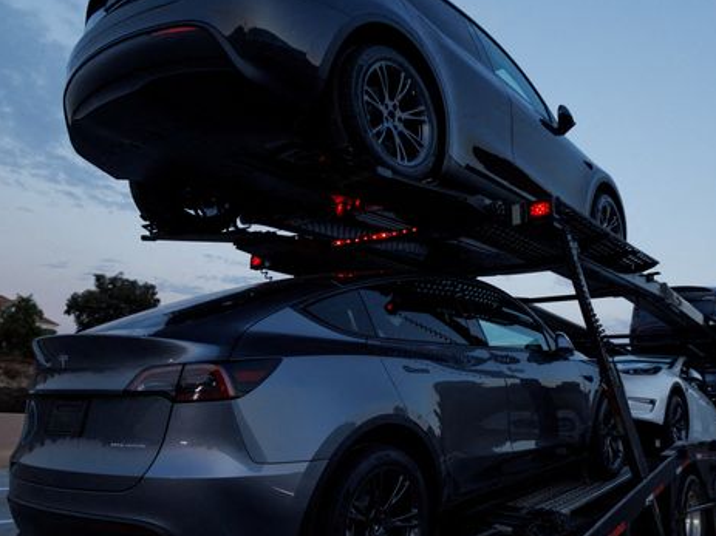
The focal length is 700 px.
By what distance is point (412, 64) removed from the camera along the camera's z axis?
4.24 metres

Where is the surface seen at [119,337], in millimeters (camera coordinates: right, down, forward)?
(-1013, 298, 3017)

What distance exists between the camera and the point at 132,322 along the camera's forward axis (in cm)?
337

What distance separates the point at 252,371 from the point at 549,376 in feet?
8.08

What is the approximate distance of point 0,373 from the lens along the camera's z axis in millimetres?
23267

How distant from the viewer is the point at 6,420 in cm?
1560

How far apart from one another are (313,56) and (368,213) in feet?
3.58

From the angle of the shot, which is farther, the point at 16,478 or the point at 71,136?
the point at 71,136

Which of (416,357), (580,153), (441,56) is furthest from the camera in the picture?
(580,153)

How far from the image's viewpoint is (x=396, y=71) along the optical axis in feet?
13.4

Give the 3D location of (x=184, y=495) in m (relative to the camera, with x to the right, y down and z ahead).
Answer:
(-0.65, 0.86, 2.65)

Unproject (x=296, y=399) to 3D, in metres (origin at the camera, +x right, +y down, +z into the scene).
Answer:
(-0.25, 0.55, 2.89)

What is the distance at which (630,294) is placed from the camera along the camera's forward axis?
20.3 ft

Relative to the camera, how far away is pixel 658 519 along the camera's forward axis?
14.8 feet

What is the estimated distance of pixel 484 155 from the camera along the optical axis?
4.75 metres

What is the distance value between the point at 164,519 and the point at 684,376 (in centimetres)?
664

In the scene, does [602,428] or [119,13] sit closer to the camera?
[119,13]

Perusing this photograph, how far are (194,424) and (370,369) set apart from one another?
859mm

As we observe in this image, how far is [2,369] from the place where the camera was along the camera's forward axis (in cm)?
2341

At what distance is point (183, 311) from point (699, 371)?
8.63 meters

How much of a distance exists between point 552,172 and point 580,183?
69 cm

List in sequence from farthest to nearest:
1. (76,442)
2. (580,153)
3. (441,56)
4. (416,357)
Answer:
(580,153), (441,56), (416,357), (76,442)
